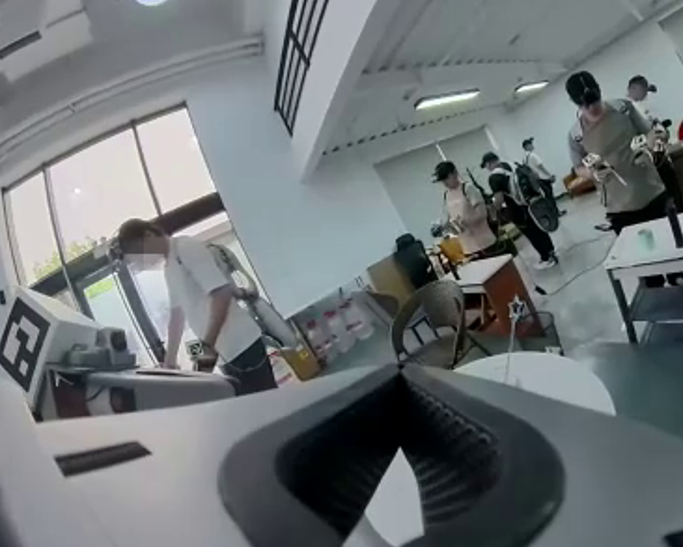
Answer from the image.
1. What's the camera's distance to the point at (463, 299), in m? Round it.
1.31 m
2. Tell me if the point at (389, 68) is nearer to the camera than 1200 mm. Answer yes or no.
No
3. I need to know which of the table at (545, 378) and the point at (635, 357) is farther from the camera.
The point at (635, 357)
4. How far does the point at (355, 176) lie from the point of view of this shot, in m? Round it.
4.57 m
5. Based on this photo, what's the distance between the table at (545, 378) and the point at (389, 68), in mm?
3191 mm
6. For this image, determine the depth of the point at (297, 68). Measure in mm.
2956 mm
